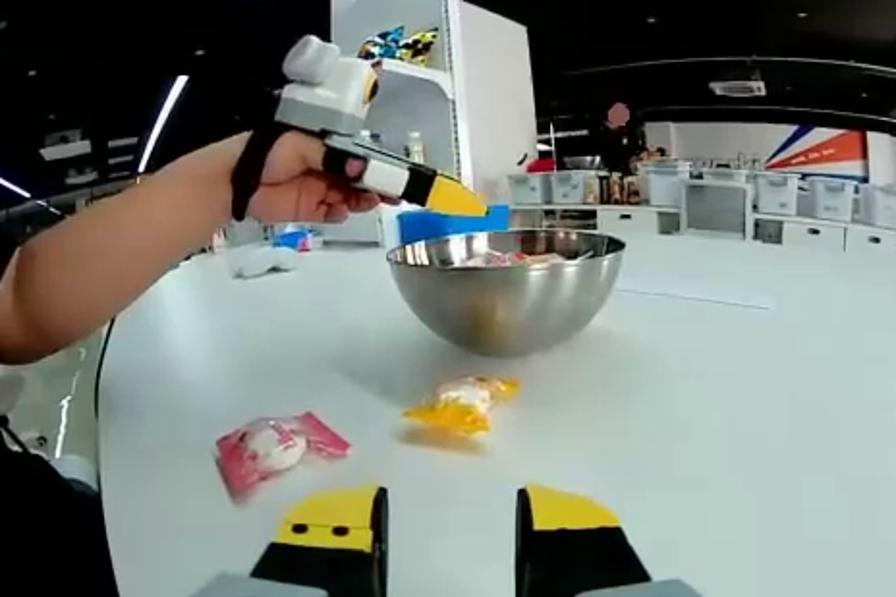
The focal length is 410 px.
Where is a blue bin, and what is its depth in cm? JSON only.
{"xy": [418, 225], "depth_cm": 105.6}
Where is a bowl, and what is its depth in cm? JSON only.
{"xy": [491, 310], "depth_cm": 26.7}
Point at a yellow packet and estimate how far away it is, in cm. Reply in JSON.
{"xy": [460, 408], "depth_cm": 23.0}
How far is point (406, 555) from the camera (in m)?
0.14
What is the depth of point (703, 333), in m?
0.34
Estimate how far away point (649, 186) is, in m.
2.13
